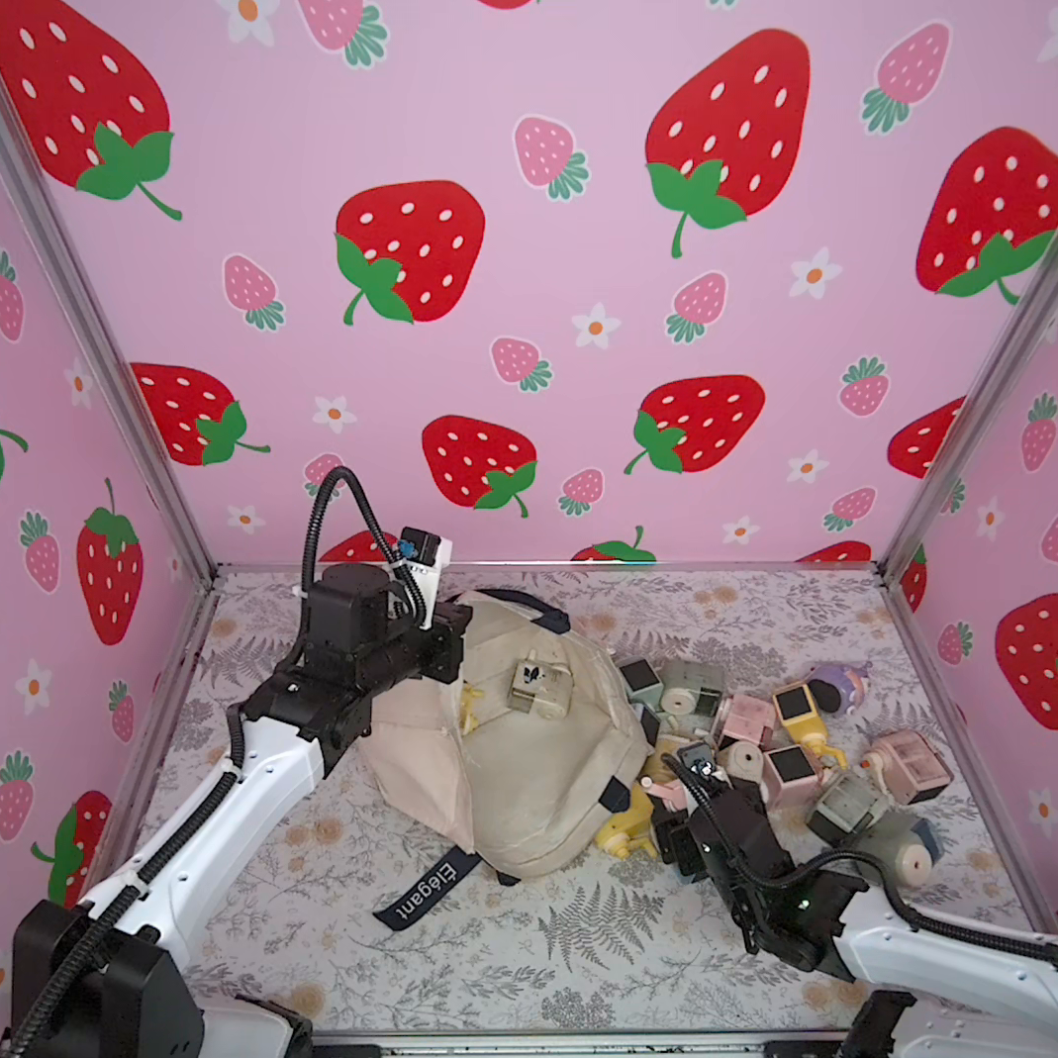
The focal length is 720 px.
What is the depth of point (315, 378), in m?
1.009
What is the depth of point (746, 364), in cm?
99.8
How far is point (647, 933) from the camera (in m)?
0.858
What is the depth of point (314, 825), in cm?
94.4
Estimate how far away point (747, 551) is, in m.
1.261
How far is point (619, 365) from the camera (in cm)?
100.0
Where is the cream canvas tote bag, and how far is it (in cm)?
(513, 747), 103.6 cm
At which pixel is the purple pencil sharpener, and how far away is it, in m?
(838, 687), 1.000 m
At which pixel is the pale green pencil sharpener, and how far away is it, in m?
(853, 797), 0.907 m
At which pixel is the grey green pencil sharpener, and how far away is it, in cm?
(693, 693), 100.6 cm
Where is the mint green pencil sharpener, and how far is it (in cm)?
(642, 682), 99.5 cm
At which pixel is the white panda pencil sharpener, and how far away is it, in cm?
(538, 688), 101.3 cm
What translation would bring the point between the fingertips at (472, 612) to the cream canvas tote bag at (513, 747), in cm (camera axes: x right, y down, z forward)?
4.5, 18.6, 24.2
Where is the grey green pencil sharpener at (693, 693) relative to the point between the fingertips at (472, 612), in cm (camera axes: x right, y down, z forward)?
29.6, 10.6, 21.2
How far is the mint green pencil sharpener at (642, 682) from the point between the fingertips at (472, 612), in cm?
31.4
